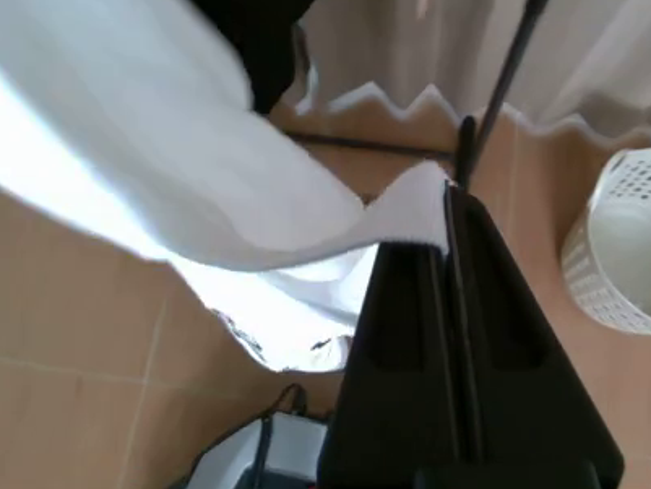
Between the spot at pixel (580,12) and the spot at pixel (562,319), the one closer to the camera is the spot at pixel (580,12).
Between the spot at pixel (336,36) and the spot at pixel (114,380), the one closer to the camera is the spot at pixel (336,36).
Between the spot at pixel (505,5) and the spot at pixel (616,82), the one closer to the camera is the spot at pixel (505,5).
